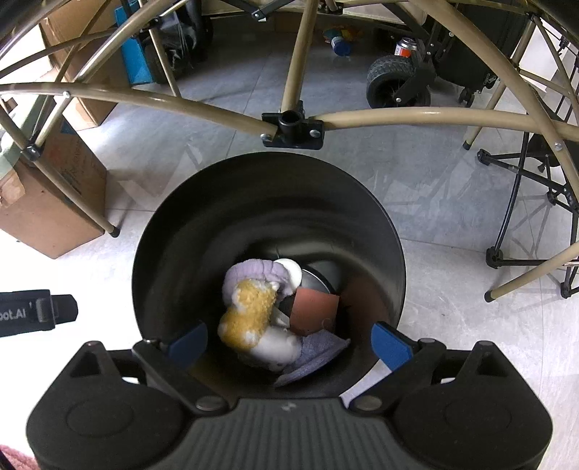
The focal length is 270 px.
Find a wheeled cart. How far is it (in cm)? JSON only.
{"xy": [394, 81], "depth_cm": 51.0}
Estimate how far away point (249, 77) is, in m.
0.695
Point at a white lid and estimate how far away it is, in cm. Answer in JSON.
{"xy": [289, 269], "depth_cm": 43.5}
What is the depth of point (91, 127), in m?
0.667
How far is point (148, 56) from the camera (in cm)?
59.9
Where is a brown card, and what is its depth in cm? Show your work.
Position in the image: (315, 307)
Edges: (291, 308), (335, 319)
Span in pixels = √((335 − 291)² + (319 − 308)²) = 45 px
Physical span ≈ 7.3 cm
Distance from the camera = focal length × physical span ÷ span in pixels = 270 × 7.3 ÷ 45 = 43.8 cm
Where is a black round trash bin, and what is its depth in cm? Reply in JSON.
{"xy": [362, 223], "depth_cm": 25.0}
